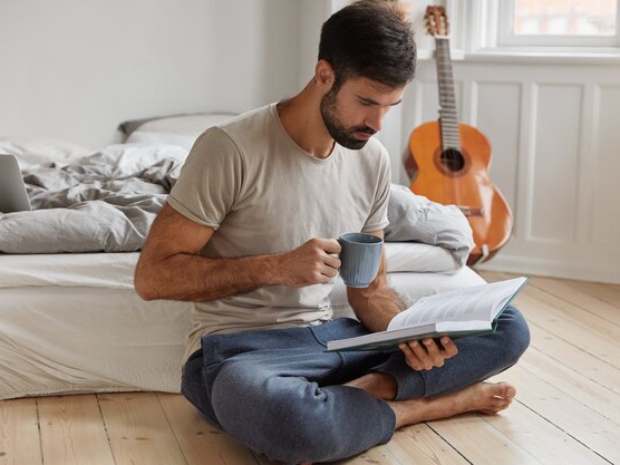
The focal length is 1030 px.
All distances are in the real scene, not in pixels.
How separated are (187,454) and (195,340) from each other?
24 centimetres

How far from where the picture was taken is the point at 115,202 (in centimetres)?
282

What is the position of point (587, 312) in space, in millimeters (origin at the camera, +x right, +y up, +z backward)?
(942, -273, -3503)

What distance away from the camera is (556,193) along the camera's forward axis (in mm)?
4115

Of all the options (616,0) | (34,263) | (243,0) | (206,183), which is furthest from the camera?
(243,0)

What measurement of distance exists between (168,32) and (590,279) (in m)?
2.16

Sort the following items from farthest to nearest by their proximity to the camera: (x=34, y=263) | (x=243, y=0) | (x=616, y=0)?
(x=243, y=0) > (x=616, y=0) > (x=34, y=263)

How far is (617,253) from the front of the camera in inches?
157

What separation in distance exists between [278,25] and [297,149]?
288 cm

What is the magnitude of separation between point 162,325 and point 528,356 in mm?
1090

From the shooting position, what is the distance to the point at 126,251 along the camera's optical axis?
8.54ft

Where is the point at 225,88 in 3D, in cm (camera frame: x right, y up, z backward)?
(-40, 68, -488)

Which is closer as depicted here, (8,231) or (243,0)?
(8,231)

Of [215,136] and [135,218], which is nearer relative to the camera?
[215,136]

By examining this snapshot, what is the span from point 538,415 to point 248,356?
0.79 m

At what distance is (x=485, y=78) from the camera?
4162 millimetres

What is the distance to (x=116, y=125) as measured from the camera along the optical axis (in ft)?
15.3

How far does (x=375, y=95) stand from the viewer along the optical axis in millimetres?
2012

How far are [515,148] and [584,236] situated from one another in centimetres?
45

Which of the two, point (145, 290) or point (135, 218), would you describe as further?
point (135, 218)

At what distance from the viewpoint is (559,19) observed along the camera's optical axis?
420 cm

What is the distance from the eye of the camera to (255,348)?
7.04 ft

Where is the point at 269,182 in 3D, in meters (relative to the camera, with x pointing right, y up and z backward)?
(-0.08, 0.10, -2.12)
